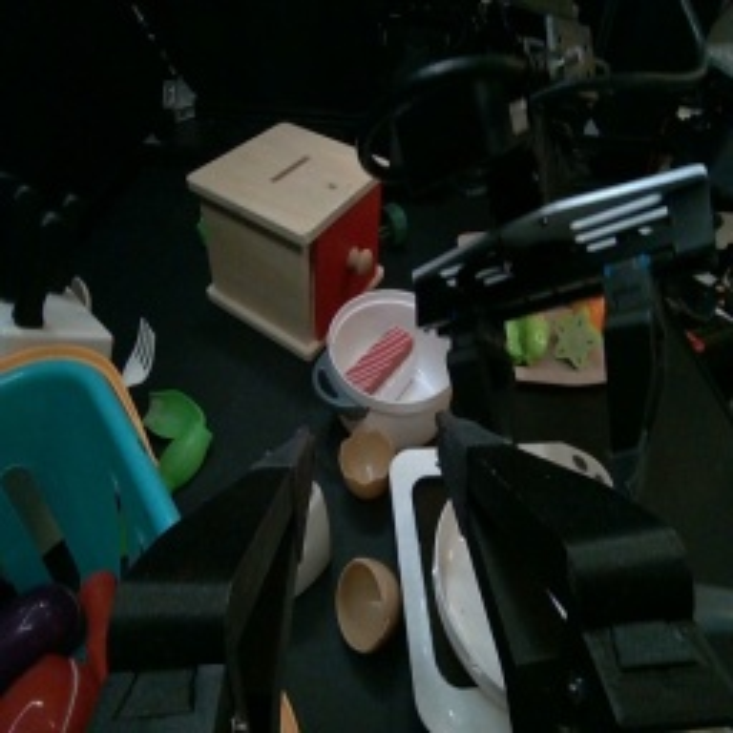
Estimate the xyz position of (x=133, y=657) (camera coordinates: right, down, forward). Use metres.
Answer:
(-0.036, 0.033, 0.069)

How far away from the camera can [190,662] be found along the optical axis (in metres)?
0.069

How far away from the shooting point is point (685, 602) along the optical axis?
72 mm

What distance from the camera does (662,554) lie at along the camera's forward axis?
0.238 feet

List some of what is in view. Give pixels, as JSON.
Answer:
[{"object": "wooden bowl", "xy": [365, 602]}, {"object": "red door", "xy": [333, 267]}, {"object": "white pot", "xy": [382, 359]}]

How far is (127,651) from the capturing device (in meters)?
0.068

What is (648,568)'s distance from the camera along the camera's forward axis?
72mm

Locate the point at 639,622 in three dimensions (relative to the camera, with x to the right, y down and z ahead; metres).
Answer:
(0.044, 0.031, 0.072)

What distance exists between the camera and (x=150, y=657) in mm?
69

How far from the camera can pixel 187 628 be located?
69 millimetres

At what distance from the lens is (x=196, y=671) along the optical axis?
0.069 m
